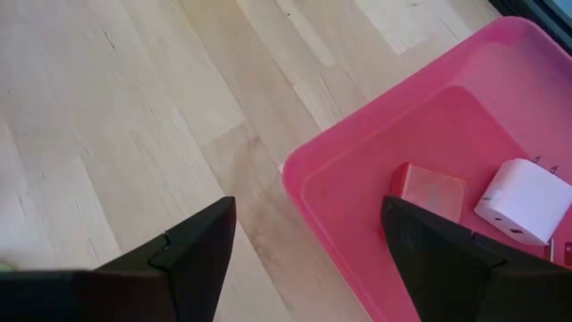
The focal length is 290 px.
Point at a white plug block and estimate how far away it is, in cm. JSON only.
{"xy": [523, 205], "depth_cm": 19.0}
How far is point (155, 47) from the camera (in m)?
0.269
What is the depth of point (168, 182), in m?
0.239
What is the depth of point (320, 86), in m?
0.250
